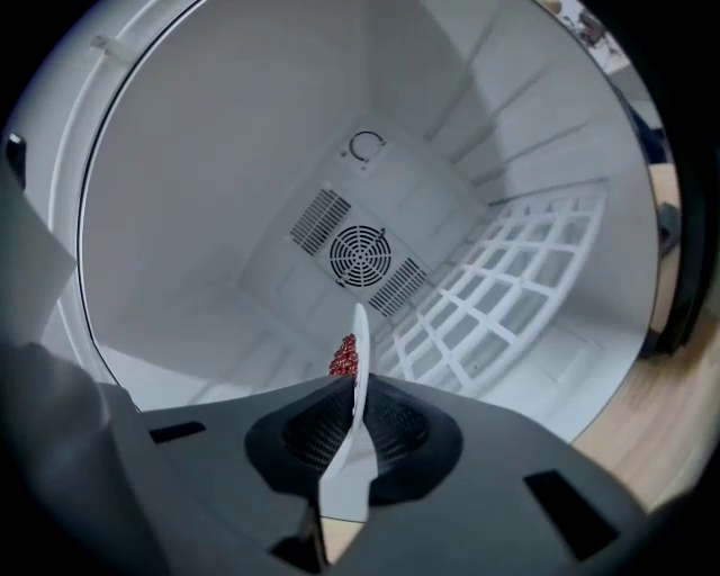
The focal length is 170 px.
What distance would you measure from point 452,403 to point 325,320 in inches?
8.33

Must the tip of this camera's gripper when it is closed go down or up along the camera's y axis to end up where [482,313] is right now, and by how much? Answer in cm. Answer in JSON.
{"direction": "up", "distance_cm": 3.7}

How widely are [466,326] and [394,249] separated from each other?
0.462ft

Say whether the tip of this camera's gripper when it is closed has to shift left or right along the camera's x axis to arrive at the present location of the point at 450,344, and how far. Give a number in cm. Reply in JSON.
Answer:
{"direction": "right", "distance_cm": 7.0}

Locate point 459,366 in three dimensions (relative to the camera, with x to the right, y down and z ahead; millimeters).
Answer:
(61, 47, 91)

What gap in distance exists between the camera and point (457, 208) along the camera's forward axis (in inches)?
7.91

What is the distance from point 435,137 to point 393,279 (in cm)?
18.8

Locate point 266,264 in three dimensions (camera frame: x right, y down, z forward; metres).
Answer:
(-0.138, -0.037, 0.231)

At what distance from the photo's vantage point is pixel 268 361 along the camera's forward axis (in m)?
0.197

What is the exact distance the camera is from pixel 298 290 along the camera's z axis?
9.44 inches

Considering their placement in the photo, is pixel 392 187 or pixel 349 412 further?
pixel 392 187

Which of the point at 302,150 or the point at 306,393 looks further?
the point at 302,150

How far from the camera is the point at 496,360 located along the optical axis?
72 mm

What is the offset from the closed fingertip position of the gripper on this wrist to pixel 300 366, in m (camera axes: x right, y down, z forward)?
(-0.079, 0.059, 0.123)

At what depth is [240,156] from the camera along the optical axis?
103mm

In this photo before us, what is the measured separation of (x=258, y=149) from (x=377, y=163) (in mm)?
144

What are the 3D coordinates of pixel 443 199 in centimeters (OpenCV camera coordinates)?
(11.3, -12.1, 20.0)

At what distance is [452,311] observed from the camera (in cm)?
12.7

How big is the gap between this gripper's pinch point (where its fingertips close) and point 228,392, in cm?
13.9

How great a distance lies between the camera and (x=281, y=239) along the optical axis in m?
0.222

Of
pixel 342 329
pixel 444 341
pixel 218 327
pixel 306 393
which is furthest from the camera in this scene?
pixel 342 329

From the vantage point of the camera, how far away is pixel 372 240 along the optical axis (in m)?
0.213

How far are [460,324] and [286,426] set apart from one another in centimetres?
12.0

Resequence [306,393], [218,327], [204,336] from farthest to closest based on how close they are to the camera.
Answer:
[218,327] > [204,336] > [306,393]

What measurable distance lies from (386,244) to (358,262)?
44 mm

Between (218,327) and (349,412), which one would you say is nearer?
(349,412)

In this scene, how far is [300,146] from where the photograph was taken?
153 millimetres
